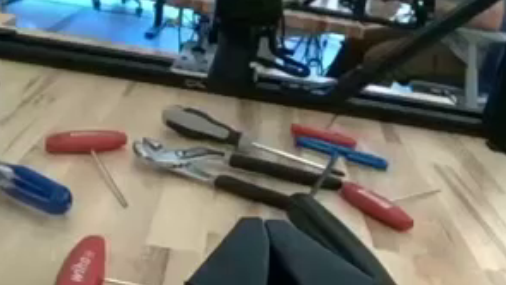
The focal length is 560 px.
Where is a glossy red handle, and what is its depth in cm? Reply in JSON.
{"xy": [88, 141], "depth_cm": 45.1}
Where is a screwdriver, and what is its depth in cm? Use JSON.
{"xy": [182, 119], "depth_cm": 52.3}
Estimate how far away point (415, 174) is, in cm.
50.4
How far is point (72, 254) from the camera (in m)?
0.314
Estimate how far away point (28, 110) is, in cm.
51.2
